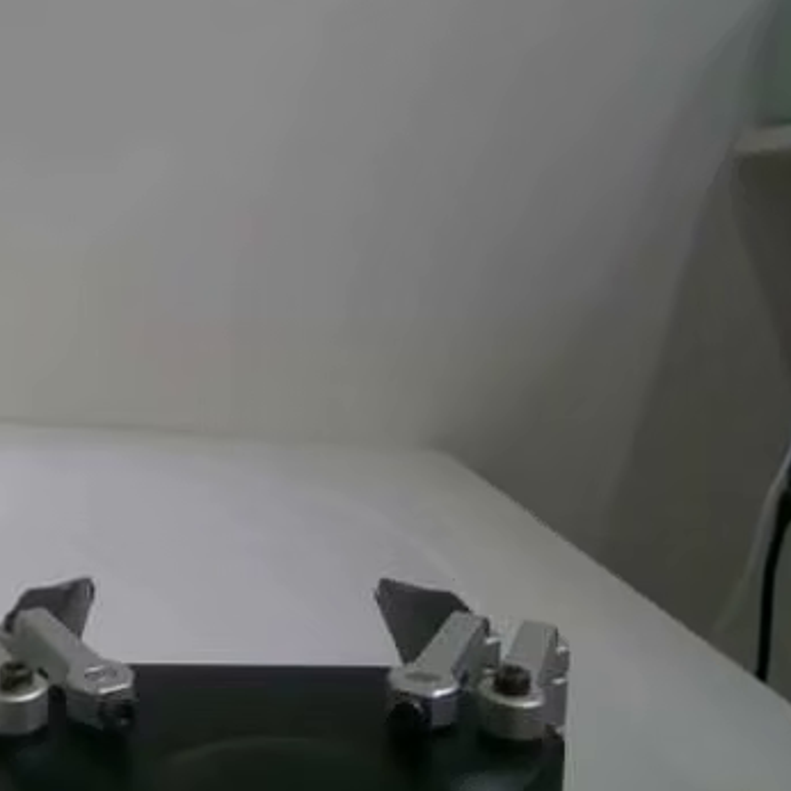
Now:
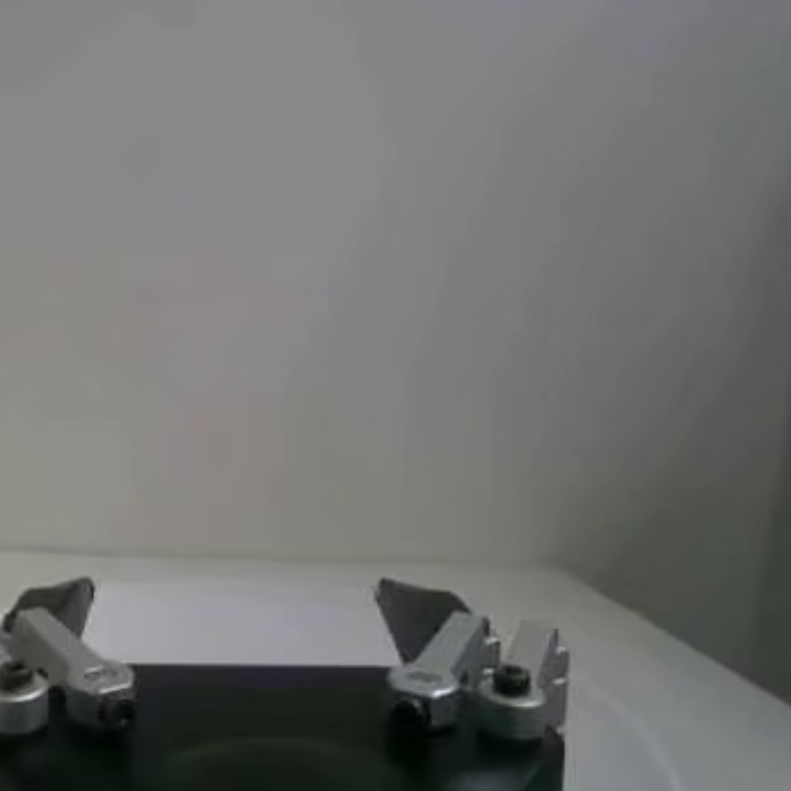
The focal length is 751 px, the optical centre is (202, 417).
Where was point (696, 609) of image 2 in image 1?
[563, 490]
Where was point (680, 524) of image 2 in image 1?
[557, 411]
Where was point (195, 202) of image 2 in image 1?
[90, 43]
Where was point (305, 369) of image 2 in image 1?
[203, 237]
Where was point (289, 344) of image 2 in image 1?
[187, 209]
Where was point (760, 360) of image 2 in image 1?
[651, 253]
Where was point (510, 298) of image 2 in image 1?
[418, 174]
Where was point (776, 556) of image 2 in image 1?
[640, 444]
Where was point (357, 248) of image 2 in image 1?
[264, 108]
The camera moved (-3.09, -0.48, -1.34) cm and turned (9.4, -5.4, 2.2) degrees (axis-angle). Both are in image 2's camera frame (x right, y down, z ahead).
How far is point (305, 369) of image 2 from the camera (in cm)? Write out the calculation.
Same point in image 1: (203, 237)
Lens distortion: small
Corrected for the turn = (203, 237) rotated by (-9.4, 5.4, -2.2) degrees = (269, 362)
Shift in x = 269 - 305 = -36 px
Pixels from centre = 269 - 202 = 67 px
Depth = (focal length · move right - pixels from centre · move ahead) / shift = (751 · (-3.09) - 67 · (-1.34)) / (-36) = (-2320.59 - (-89.78)) / (-36) = -2230.81 / (-36) = 62.0 cm
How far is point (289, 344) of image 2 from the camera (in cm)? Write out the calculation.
Same point in image 1: (187, 209)
Lens distortion: small
Corrected for the turn = (187, 209) rotated by (-9.4, 5.4, -2.2) degrees = (252, 336)
Shift in x = 252 - 289 = -37 px
Pixels from centre = 252 - 202 = 50 px
Depth = (focal length · move right - pixels from centre · move ahead) / shift = (751 · (-3.09) - 50 · (-1.34)) / (-37) = (-2320.59 - (-67)) / (-37) = -2253.59 / (-37) = 60.9 cm
